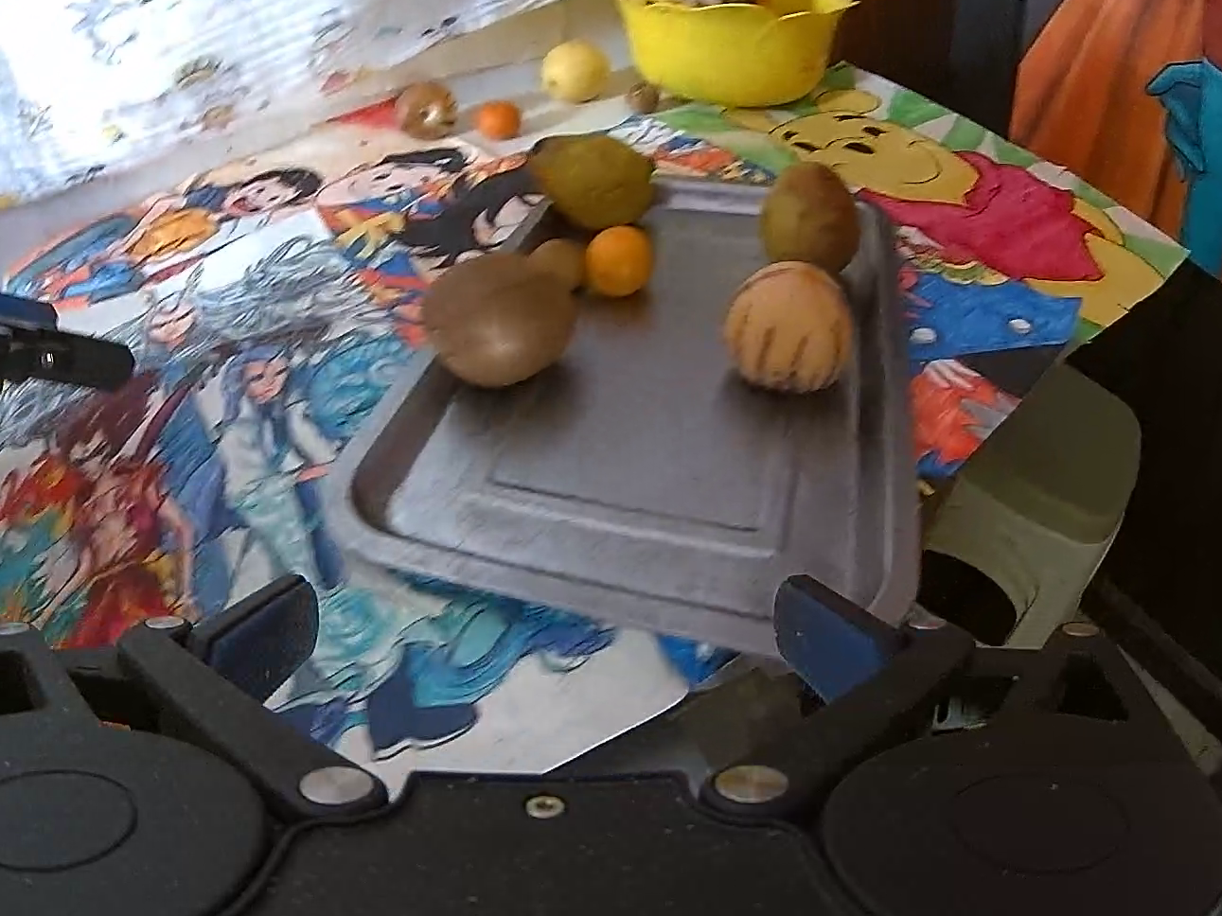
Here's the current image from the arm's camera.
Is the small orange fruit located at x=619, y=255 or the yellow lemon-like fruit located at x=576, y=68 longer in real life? The yellow lemon-like fruit.
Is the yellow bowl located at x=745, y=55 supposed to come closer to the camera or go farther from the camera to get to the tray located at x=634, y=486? Closer.
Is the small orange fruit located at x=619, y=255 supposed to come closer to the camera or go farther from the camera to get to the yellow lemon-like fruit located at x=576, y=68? Farther.
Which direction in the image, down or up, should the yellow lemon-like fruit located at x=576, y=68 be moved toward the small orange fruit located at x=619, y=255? Down.
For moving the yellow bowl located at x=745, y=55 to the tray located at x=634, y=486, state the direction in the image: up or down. Down.
